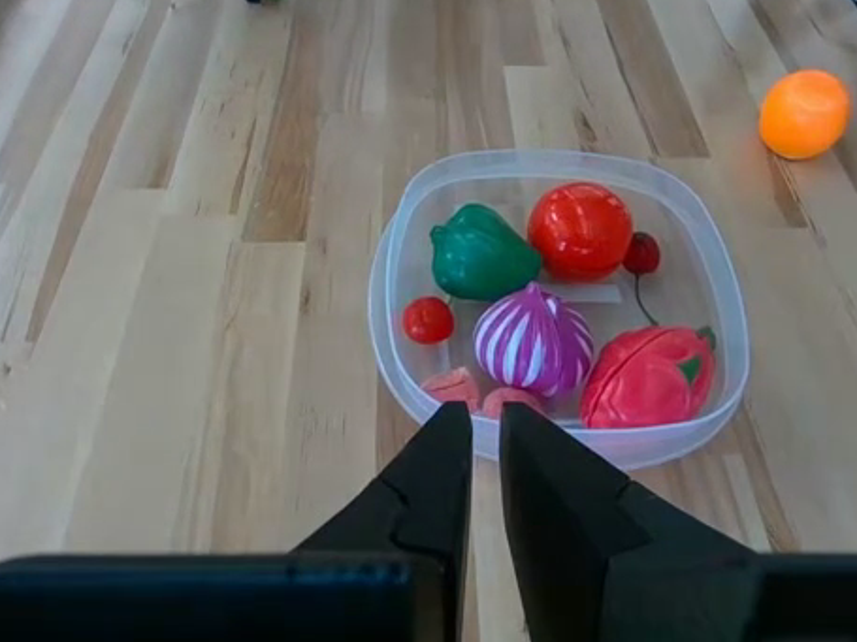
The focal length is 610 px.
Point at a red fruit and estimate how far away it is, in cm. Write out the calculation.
Position in the image: (646, 390)
Edge pixels: (590, 377), (712, 377)
Size in the image = 712 - 590 = 122 px
True size ≈ 5.4 cm
Depth = focal length * true size / size in the image = 610 * 5.4 / 122 = 27.0 cm
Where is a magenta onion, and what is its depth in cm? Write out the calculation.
Position in the image: (533, 343)
Edge pixels: (493, 304), (575, 385)
Size in the image = sqrt((575 - 493)^2 + (385 - 304)^2) = 115 px
True size ≈ 5.4 cm
Depth = focal length * true size / size in the image = 610 * 5.4 / 115 = 28.6 cm
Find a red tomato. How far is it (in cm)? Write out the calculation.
Position in the image: (579, 224)
Edge pixels: (528, 232), (631, 232)
Size in the image = 631 - 528 = 103 px
True size ≈ 5.4 cm
Depth = focal length * true size / size in the image = 610 * 5.4 / 103 = 32.0 cm
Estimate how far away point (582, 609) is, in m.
0.066
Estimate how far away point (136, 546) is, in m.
0.268
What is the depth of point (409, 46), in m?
0.479
